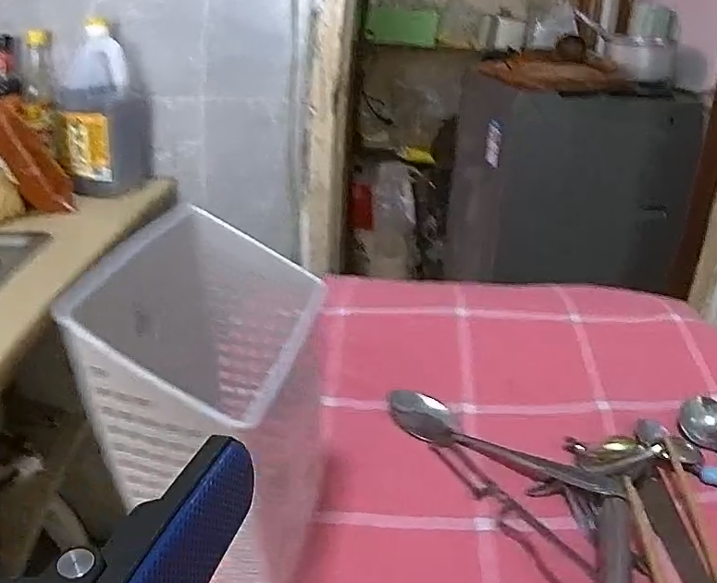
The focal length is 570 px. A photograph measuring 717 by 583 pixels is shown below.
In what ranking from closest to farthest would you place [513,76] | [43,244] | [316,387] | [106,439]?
[106,439]
[316,387]
[43,244]
[513,76]

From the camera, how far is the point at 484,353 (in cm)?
45.5

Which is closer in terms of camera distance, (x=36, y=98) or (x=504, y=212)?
(x=36, y=98)

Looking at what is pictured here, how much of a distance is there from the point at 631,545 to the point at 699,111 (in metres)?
1.21

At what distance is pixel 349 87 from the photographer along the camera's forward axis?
2.798 feet

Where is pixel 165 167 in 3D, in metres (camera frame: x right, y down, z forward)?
(-0.310, -0.188, 0.847)

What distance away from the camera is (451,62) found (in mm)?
1958

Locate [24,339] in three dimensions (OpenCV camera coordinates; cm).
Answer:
(-31.5, 4.4, 46.4)

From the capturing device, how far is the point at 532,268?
1304 millimetres

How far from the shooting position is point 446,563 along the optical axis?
0.956 ft

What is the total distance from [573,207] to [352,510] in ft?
3.52

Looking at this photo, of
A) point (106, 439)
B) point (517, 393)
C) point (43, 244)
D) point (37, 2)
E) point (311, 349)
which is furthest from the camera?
point (37, 2)

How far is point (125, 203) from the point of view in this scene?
755 millimetres

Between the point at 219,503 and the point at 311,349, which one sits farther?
the point at 311,349

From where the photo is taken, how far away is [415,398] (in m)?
0.40

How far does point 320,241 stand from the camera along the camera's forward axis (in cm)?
90.6

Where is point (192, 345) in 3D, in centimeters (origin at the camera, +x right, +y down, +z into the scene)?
(-8.9, 2.8, 29.3)

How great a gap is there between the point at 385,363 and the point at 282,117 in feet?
1.62

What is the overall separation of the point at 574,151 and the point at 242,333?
1062 mm

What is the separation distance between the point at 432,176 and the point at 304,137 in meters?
1.12

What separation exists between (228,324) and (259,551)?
125 mm

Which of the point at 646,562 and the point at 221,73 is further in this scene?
the point at 221,73

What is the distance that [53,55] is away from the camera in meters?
0.77
